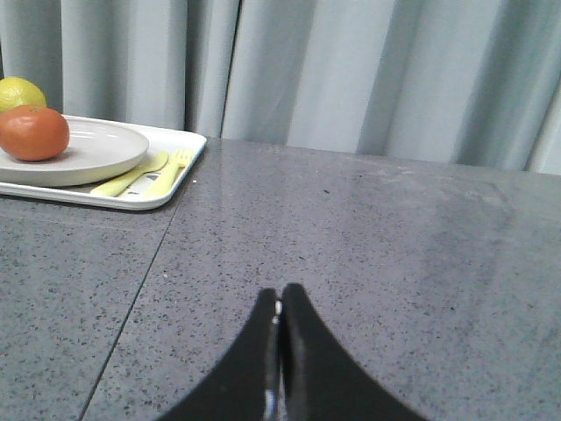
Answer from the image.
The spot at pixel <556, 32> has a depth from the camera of 65.7 centimeters.
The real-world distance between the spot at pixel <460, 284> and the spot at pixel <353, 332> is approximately 13.3 centimeters.
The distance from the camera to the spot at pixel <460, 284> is 37.8 centimeters.
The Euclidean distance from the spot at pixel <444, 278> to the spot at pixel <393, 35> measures 42.1 centimeters.
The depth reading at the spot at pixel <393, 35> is 65.8 centimeters.
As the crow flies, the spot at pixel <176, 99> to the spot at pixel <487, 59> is 49.3 centimeters.
